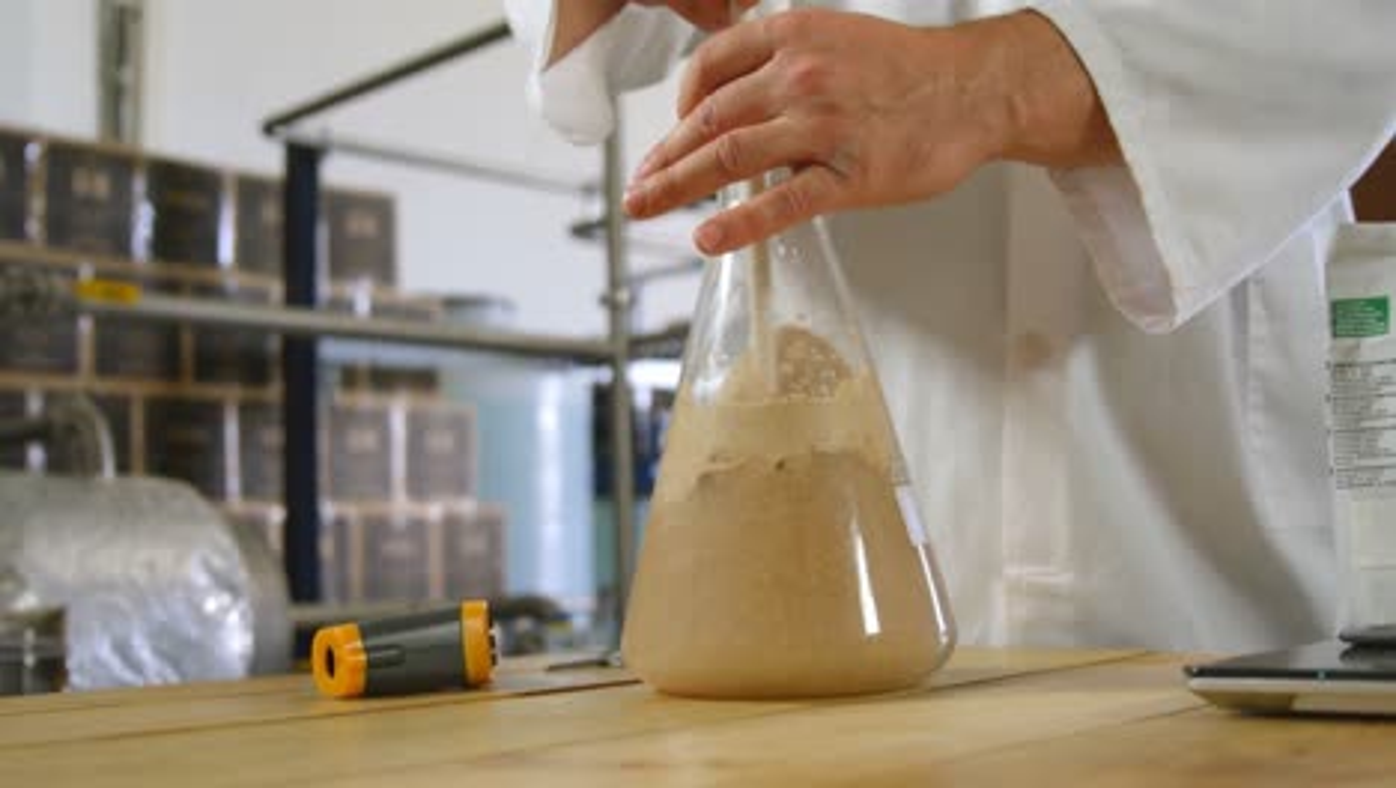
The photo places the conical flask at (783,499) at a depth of 112.3 cm.
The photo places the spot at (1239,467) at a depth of 136.6 cm.
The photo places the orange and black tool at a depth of 120.2 cm.
